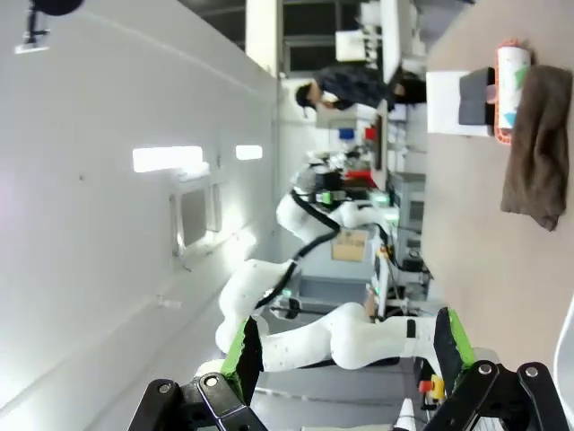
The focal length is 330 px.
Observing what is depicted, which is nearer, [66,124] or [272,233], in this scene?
[66,124]

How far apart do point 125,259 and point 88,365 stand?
2.644 feet

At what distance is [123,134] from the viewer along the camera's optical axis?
2.09 metres

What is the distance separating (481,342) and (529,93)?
358 mm

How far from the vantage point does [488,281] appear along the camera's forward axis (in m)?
0.42

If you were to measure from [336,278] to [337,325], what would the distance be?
4940mm

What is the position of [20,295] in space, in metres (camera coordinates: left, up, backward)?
(1.373, -0.369, -1.295)

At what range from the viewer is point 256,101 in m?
4.72

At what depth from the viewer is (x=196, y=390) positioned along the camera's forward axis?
0.09 metres

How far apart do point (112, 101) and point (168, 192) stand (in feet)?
3.15

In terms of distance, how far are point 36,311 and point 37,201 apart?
23.64 inches

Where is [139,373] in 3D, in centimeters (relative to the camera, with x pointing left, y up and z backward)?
(111.9, -116.5, -222.5)

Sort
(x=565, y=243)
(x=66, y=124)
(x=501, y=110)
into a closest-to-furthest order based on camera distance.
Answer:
(x=565, y=243)
(x=501, y=110)
(x=66, y=124)

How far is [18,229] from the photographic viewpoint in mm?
1305

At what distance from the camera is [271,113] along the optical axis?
5303 millimetres

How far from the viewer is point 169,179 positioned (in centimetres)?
268.3

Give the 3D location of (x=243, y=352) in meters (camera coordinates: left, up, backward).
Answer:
(0.014, -0.045, -0.109)

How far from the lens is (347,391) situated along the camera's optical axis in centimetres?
305.9

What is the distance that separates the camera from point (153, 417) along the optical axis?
0.264ft

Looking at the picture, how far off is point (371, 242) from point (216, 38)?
2.86 meters

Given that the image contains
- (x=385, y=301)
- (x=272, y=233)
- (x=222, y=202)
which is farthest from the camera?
(x=272, y=233)

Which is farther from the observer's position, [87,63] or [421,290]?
[421,290]

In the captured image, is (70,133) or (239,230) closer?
(70,133)
